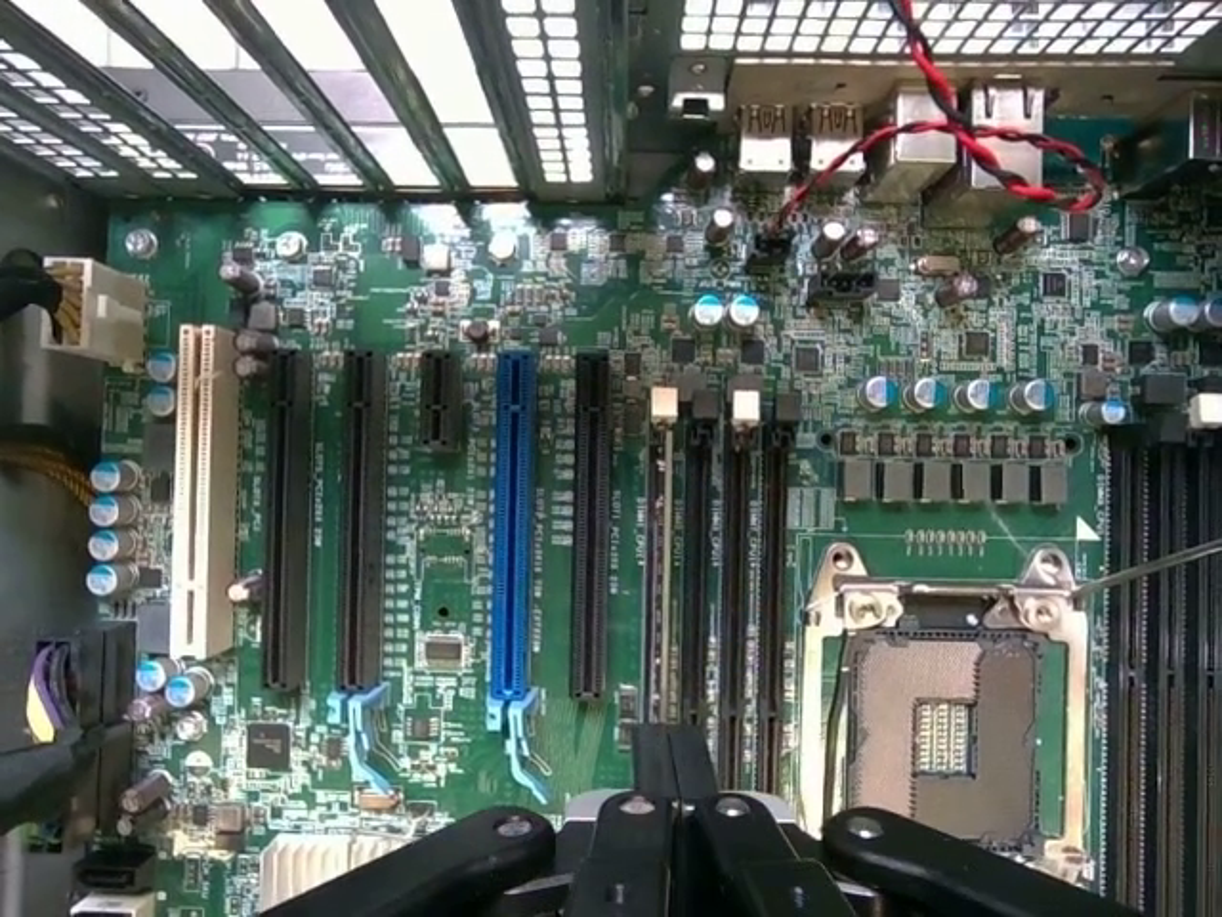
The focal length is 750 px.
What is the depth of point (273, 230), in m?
0.21
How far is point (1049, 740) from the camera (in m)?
0.20
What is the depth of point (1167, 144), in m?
0.18
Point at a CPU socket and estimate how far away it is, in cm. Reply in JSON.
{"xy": [946, 717], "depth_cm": 20.0}
